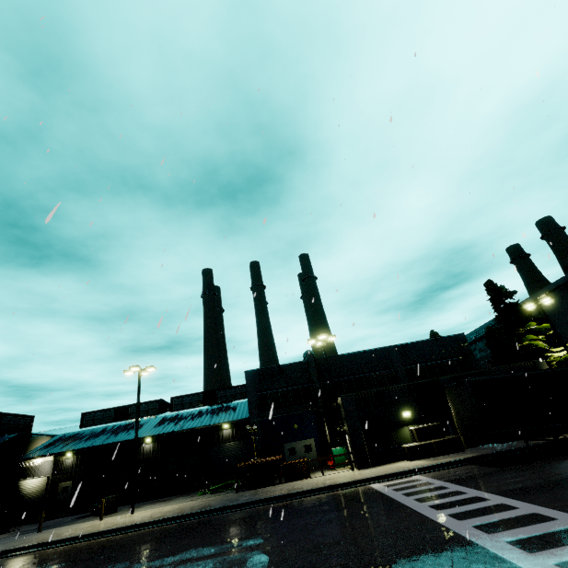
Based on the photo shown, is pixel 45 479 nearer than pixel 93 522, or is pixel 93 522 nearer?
pixel 93 522

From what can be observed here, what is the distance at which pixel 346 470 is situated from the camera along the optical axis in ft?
69.2

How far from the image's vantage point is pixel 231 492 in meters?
22.3

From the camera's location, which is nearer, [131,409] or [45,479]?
[45,479]

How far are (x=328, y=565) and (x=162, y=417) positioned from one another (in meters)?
34.2

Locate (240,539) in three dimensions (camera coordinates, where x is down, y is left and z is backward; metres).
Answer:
(9.38, 1.59, -10.55)

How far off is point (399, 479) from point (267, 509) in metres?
7.41

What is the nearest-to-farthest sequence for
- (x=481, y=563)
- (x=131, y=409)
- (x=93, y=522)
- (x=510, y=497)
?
(x=481, y=563)
(x=510, y=497)
(x=93, y=522)
(x=131, y=409)

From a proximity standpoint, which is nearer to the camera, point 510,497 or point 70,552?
point 510,497

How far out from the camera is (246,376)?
3142 cm

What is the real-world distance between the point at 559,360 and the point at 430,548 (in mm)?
26771

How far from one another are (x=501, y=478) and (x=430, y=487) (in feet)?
9.39

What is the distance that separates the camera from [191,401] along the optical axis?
40219 mm

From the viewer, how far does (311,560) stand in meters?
7.68

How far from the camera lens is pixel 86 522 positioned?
65.4ft

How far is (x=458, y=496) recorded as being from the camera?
1095 cm

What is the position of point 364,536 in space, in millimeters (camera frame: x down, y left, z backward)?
(7573, -2372, -8701)

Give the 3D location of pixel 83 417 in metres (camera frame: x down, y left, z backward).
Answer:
(18.36, 27.24, -39.22)

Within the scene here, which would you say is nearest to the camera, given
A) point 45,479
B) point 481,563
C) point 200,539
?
point 481,563

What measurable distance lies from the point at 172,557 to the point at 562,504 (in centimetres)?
1224

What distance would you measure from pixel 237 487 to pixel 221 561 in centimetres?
1441

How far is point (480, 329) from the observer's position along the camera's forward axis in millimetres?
57124

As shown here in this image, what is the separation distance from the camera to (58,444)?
3195cm
